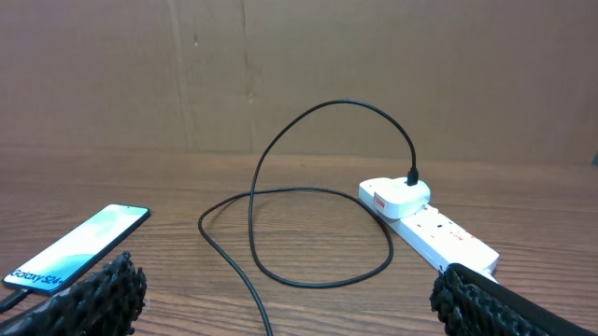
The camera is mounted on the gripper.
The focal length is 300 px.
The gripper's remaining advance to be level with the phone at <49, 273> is 18.1 cm.
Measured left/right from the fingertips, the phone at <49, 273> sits 27.7 cm left.
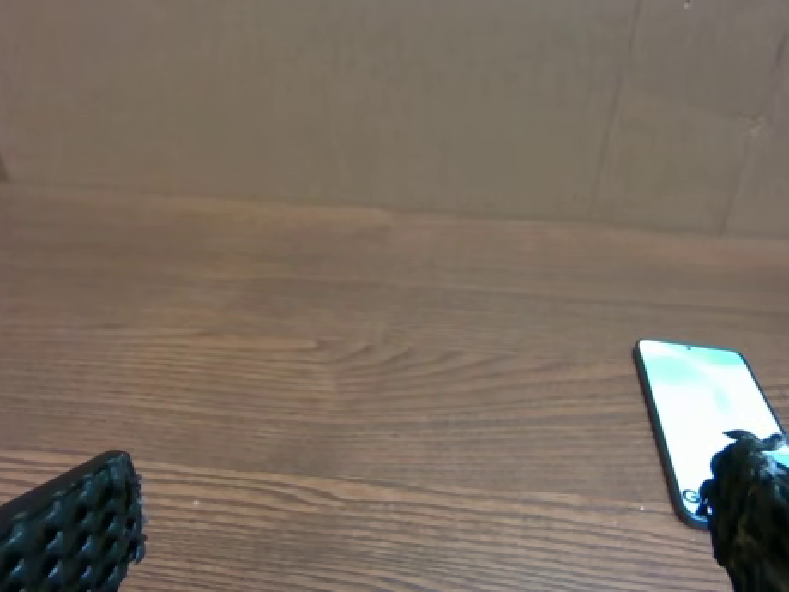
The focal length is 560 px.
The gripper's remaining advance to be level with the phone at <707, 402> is 21.7 cm.
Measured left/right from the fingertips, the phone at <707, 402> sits 19.2 cm right.
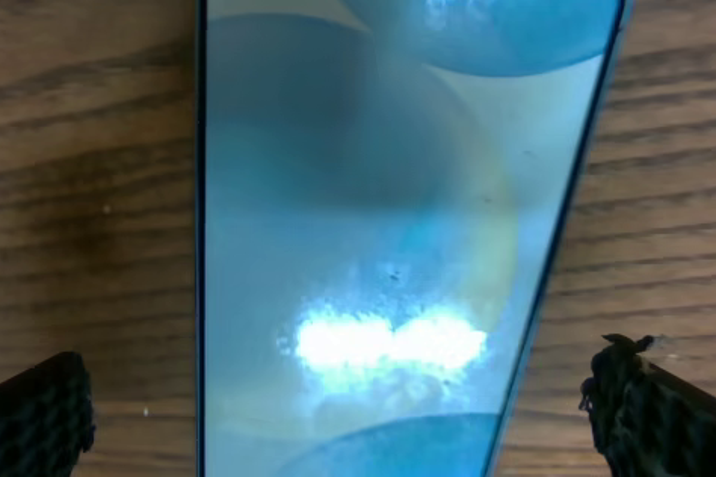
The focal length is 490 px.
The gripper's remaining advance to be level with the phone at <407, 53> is 2.0 cm.
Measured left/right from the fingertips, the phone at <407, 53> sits 1.5 cm right.
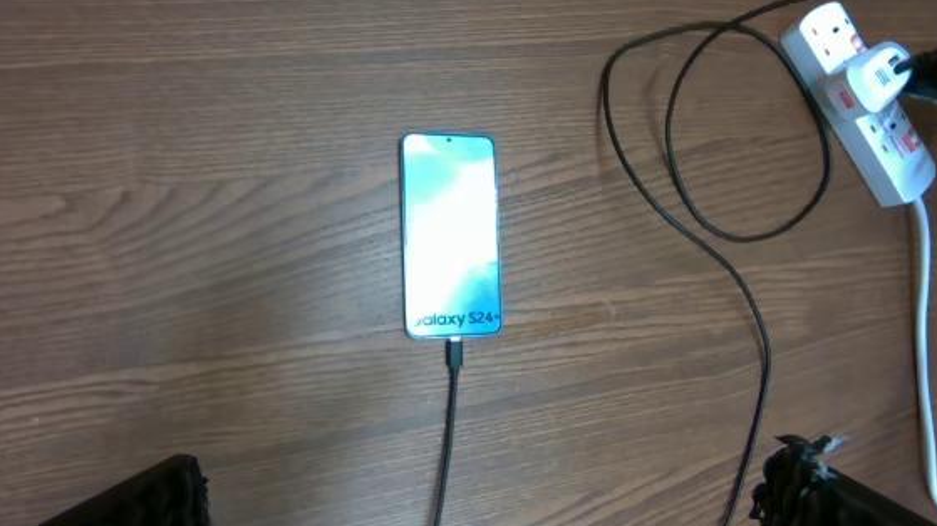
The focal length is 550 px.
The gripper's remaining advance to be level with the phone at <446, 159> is 35.5 cm.
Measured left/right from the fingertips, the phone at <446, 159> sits 1.7 cm left.
